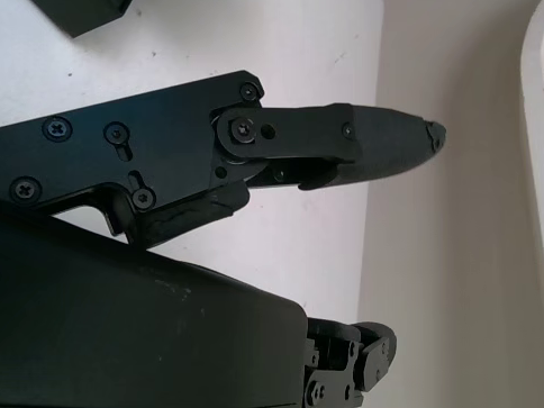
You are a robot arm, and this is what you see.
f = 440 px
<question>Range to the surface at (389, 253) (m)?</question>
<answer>0.907 metres.</answer>
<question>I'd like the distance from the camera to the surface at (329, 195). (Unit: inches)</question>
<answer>23.9 inches.</answer>
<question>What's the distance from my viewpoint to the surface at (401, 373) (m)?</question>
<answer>0.793 metres.</answer>
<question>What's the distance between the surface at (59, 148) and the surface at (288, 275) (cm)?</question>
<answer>41.4 centimetres.</answer>
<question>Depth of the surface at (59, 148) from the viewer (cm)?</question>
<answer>7.3 centimetres.</answer>
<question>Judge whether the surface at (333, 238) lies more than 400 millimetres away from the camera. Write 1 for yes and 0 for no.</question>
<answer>1</answer>
